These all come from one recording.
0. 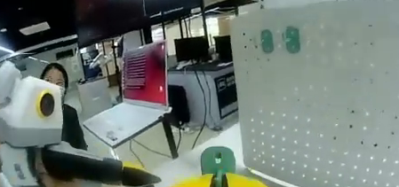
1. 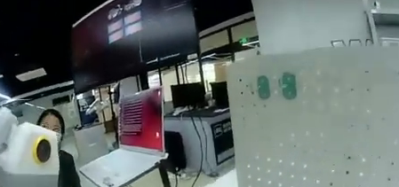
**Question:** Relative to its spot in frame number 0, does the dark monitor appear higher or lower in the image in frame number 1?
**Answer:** lower

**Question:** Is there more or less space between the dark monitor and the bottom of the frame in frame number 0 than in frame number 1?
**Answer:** more

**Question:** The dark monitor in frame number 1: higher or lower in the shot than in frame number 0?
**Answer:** lower

